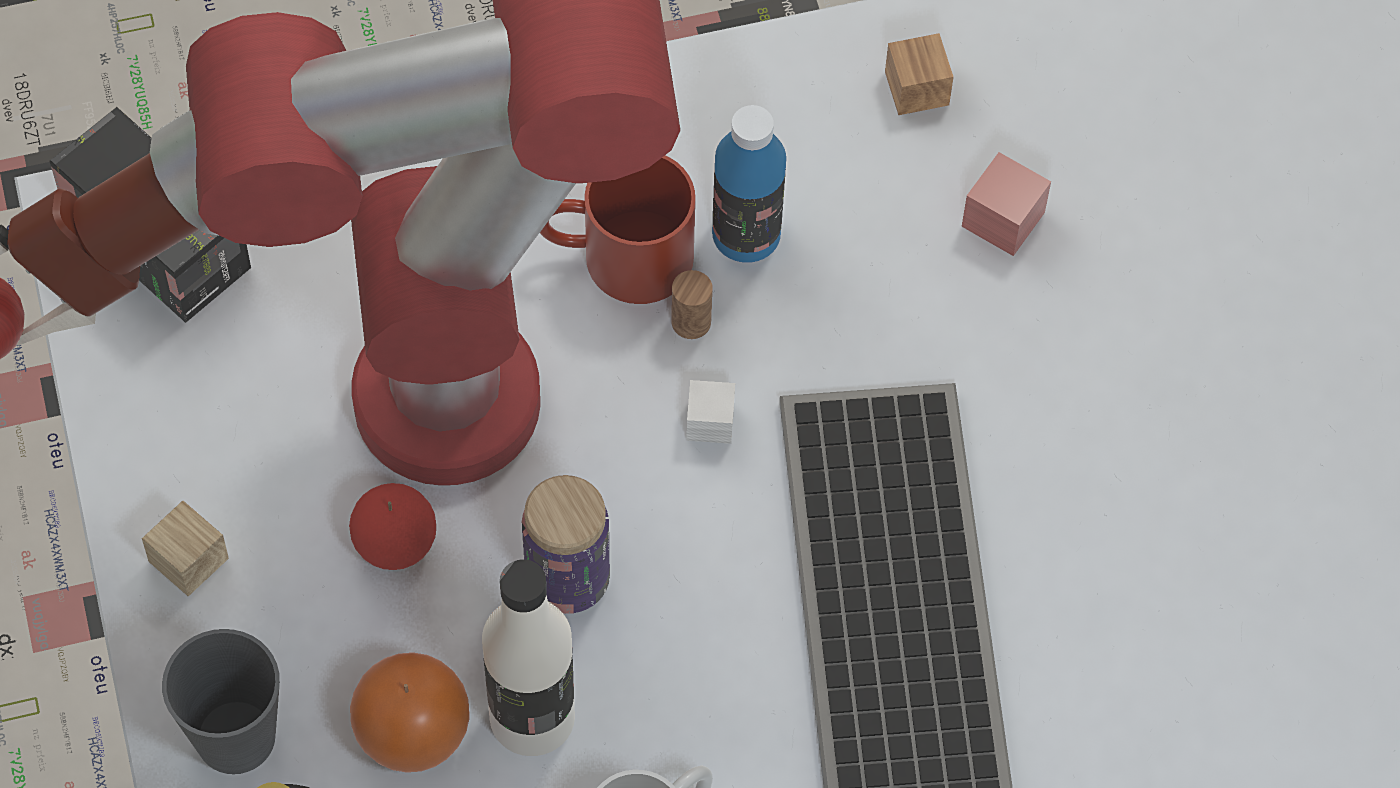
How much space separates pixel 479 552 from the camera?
2.500 m

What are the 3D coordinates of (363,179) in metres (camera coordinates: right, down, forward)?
(-0.256, -0.163, 2.642)

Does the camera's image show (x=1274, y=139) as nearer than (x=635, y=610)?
No

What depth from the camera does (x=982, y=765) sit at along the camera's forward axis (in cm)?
241.2

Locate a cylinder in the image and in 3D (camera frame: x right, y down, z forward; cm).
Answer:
[691, 304], at (-0.6, -6.5, 253.7)

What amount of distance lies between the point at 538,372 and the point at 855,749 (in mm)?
366

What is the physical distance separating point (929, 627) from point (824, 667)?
8.1 centimetres

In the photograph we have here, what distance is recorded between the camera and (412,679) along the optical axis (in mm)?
2372

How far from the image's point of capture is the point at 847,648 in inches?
96.64

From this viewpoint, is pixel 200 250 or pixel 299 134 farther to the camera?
pixel 200 250

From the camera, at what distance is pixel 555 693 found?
2.344 m

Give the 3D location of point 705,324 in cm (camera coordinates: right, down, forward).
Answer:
(0.4, -5.1, 257.1)

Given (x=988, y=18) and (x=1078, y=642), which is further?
(x=988, y=18)

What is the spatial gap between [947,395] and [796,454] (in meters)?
0.122

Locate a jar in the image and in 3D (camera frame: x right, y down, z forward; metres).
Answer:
(568, 541), at (-0.090, 0.101, 2.380)

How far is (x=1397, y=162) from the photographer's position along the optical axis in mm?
2664

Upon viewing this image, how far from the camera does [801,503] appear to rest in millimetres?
2506

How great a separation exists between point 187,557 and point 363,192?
294 millimetres

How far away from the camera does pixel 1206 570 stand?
2503mm
